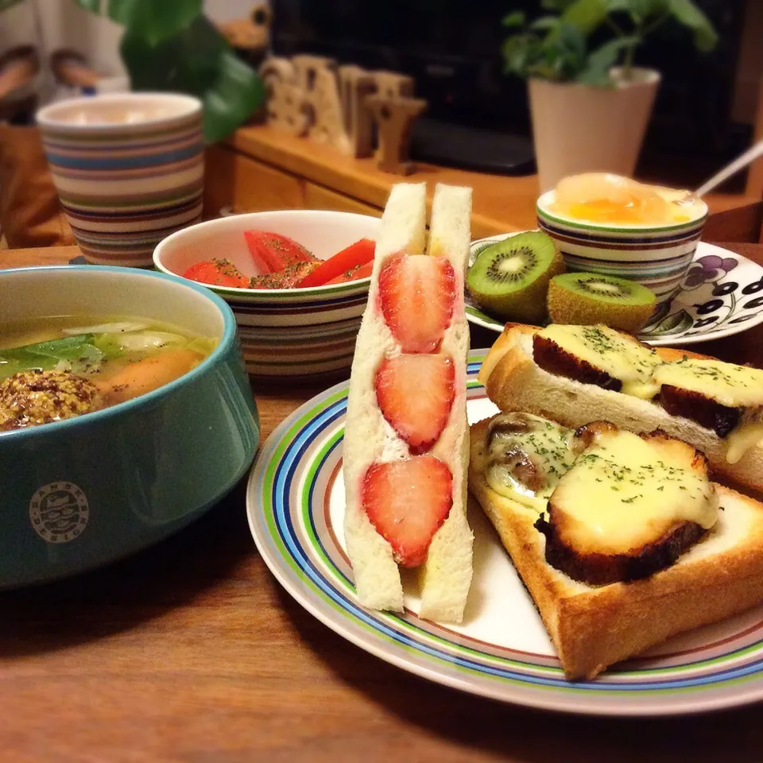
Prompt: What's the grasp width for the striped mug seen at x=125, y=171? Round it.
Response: 0.09 m

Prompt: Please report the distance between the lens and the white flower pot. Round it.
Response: 0.91 m

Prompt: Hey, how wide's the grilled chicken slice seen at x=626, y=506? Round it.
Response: 0.05 m

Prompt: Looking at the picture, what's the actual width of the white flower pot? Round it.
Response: 0.11 m

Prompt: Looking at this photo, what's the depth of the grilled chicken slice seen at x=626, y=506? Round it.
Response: 0.39 m

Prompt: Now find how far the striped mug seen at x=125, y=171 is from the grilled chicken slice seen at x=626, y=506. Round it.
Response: 0.36 m

